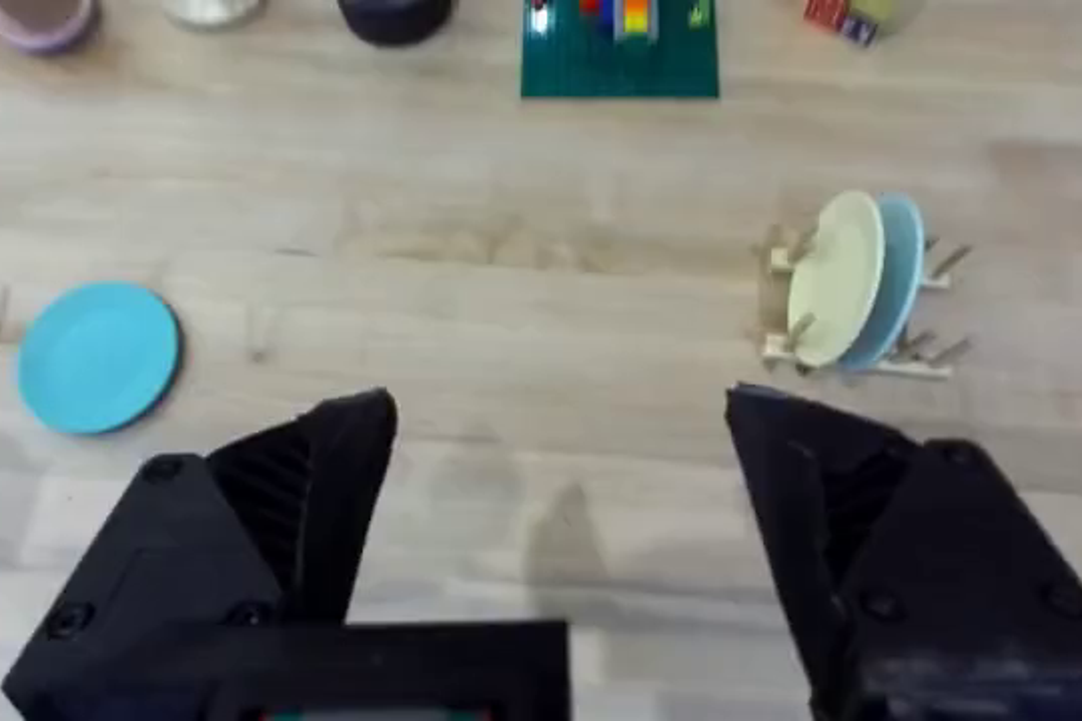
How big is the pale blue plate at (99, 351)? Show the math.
Actual span ≈ 11.5 cm
Edge pixels: (39, 418), (158, 299)
Span in the image = sqrt((158 - 39)^2 + (418 - 299)^2) = 168 px
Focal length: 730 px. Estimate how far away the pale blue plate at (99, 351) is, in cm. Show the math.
Depth = focal length * actual span / span in the image = 730 * 11.5 / 168 = 50.0 cm
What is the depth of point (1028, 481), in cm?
49.9
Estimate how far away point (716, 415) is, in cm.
51.5
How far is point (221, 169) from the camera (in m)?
0.580
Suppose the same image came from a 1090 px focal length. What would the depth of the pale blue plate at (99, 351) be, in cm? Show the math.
Depth = focal length * actual span / span in the image = 1090 * 11.5 / 168 = 74.6 cm
